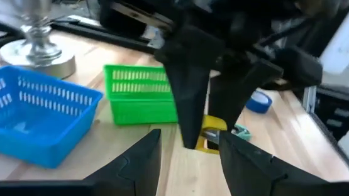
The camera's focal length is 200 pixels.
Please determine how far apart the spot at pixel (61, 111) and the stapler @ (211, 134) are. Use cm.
26.1

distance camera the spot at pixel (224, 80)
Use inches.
6.7

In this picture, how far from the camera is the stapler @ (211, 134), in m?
0.138

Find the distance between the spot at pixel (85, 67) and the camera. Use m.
0.459

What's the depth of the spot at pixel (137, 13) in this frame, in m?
0.137

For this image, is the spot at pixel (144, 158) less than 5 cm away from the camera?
No

